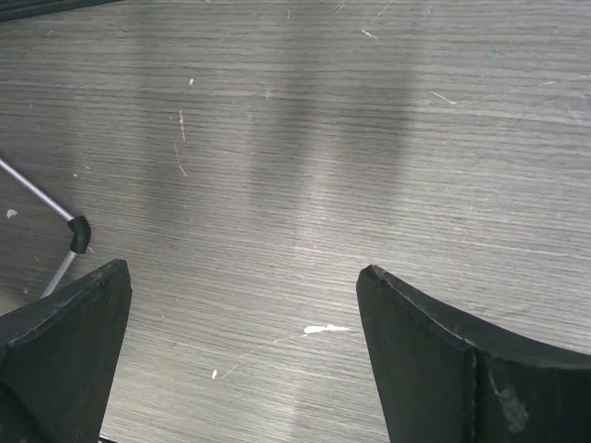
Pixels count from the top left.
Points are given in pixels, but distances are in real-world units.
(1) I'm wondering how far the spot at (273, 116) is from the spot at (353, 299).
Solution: 11.5cm.
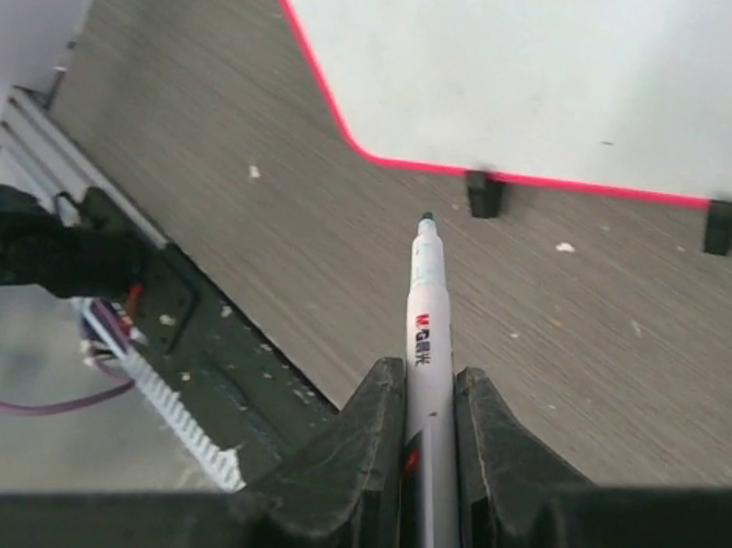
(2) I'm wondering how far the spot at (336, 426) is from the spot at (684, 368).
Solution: 30.0cm.
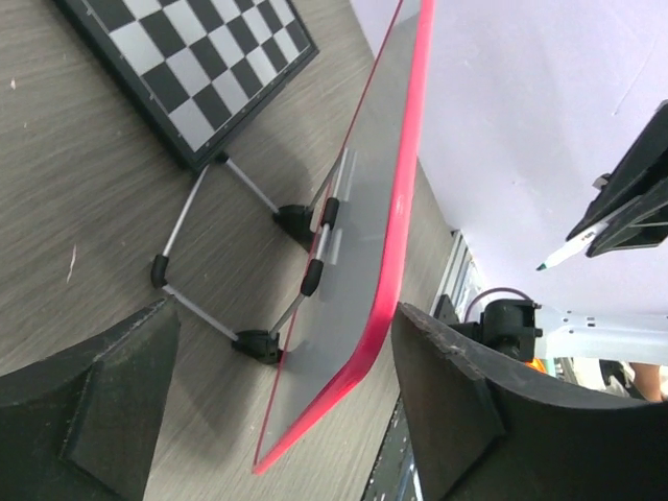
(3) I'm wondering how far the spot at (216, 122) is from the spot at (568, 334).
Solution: 52.1cm.
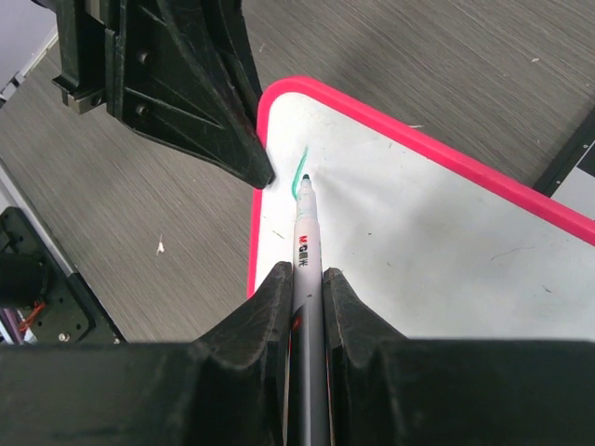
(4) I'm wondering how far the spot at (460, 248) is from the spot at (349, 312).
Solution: 8.4cm.
